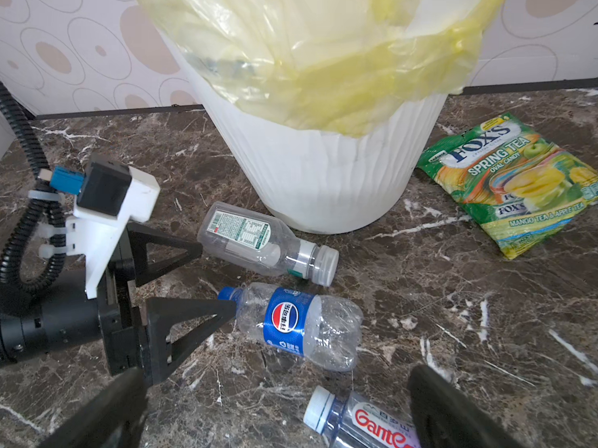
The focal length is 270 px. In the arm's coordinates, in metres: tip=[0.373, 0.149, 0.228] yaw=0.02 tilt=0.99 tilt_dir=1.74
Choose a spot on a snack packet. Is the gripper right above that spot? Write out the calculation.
Snack packet: pixel (515, 184)
Spot straight below the gripper: (320, 384)
Offset right in the image ≈ 0.225 m
Offset up in the image ≈ 0.174 m
Image right, in the arm's axes = (cos(yaw), sin(yaw)) = (cos(0.02), sin(0.02)) = (1.000, 0.020)
Image up, in the arm's axes = (-sin(yaw), cos(yaw)) = (-0.020, 1.000)
Move = offset right × image right + offset up × image up = 0.225 × (1.000, 0.020) + 0.174 × (-0.020, 1.000) = (0.222, 0.178) m
Goal = tip + move = (0.373, 0.149) + (0.222, 0.178) = (0.595, 0.327) m
Distance to move = √(0.222² + 0.178²) = 0.285 m
Lined up (within 0.02 m)? 0.285 ≥ 0.02, so no
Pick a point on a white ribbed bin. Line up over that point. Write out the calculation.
White ribbed bin: pixel (331, 176)
Spot straight below the gripper: (320, 384)
Offset right in the image ≈ 0.030 m
Offset up in the image ≈ 0.143 m
Image right, in the arm's axes = (cos(yaw), sin(yaw)) = (cos(0.02), sin(0.02)) = (1.000, 0.020)
Image up, in the arm's axes = (-sin(yaw), cos(yaw)) = (-0.020, 1.000)
Move = offset right × image right + offset up × image up = 0.030 × (1.000, 0.020) + 0.143 × (-0.020, 1.000) = (0.027, 0.144) m
Goal = tip + move = (0.373, 0.149) + (0.027, 0.144) = (0.400, 0.293) m
Distance to move = √(0.027² + 0.144²) = 0.147 m
Lined up before the move (within 0.02 m)? 0.147 ≥ 0.02, so no
